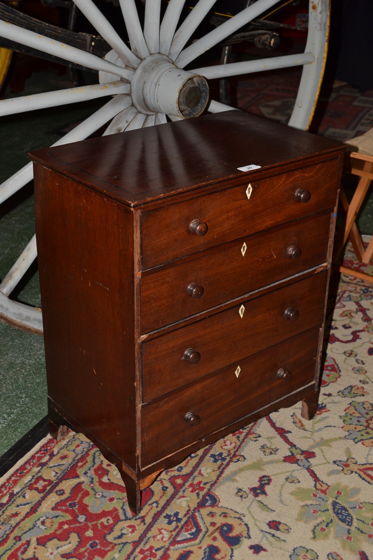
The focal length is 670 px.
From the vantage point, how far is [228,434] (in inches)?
82.7

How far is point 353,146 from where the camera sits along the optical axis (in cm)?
299

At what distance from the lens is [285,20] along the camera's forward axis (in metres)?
7.29

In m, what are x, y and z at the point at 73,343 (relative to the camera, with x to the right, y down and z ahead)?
(-0.33, 0.19, 1.95)

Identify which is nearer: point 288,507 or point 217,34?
point 288,507

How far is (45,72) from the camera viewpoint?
19.6 ft

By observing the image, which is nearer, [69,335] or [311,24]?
[69,335]

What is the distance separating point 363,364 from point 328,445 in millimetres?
511

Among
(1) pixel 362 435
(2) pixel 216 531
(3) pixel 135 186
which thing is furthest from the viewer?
(1) pixel 362 435

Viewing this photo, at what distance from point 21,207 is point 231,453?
6.93 ft

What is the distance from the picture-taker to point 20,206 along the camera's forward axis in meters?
3.75

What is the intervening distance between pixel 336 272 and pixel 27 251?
1602mm

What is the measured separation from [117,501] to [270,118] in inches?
148

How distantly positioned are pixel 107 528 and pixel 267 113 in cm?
398

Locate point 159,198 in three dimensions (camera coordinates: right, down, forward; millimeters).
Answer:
(-64, -191, 1561)

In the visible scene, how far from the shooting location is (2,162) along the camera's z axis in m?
4.11

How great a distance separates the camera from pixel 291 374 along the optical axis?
2156 mm

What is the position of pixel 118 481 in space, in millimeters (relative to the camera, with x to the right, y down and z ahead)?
(-213, 630, 2080)

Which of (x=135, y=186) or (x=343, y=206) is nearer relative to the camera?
(x=135, y=186)

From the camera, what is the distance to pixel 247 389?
2.08 meters

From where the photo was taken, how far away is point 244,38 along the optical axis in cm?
290

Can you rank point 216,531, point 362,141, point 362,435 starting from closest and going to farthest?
point 216,531 → point 362,435 → point 362,141

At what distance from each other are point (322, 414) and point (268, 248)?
32.0 inches
